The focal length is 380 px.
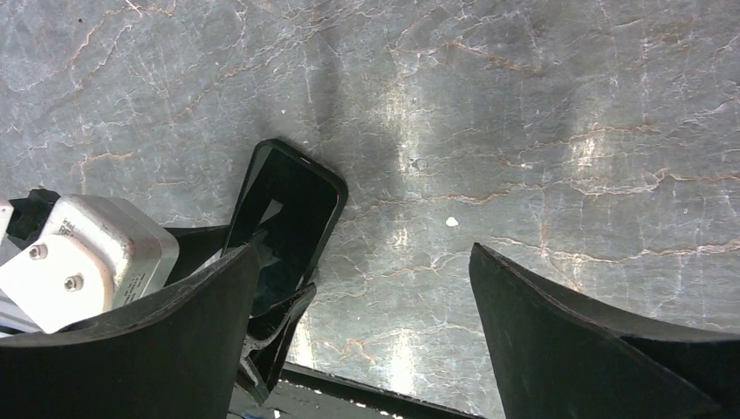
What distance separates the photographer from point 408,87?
22.3cm

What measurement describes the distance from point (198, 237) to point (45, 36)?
0.243m

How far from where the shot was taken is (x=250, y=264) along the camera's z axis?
0.139m

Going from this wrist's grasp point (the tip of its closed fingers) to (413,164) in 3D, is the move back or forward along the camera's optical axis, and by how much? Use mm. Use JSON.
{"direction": "forward", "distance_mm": 87}

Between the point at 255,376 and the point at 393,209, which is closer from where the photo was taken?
the point at 255,376

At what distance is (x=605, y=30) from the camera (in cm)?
17.9

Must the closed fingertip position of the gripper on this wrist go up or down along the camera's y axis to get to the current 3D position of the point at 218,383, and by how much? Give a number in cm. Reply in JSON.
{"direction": "down", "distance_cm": 3.3}

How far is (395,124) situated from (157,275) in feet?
0.502

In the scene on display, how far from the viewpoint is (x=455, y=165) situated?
0.227 metres

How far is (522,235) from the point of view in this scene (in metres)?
0.224

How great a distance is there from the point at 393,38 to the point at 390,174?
3.18 inches

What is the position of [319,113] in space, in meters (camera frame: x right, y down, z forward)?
(-0.032, -0.064, 0.250)

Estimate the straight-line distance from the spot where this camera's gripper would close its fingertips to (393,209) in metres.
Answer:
0.105

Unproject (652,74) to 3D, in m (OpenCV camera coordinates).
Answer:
(0.135, -0.065, 0.178)

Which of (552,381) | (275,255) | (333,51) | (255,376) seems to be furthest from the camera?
(275,255)

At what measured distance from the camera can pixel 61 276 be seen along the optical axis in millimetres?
125

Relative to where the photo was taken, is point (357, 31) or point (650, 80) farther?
point (357, 31)

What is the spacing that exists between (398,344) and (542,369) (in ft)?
0.677

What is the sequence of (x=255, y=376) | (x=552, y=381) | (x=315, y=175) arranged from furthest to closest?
(x=315, y=175) > (x=255, y=376) > (x=552, y=381)

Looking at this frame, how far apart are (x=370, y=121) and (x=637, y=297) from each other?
0.186m

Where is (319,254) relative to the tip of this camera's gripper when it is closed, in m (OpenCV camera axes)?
(-0.034, 0.015, 0.131)

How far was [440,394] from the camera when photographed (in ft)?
0.932

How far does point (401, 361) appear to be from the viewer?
0.288 metres

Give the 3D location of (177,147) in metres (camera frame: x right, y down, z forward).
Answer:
(-0.158, -0.052, 0.309)

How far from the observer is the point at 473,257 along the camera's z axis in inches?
5.76

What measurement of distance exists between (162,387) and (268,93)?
218 millimetres
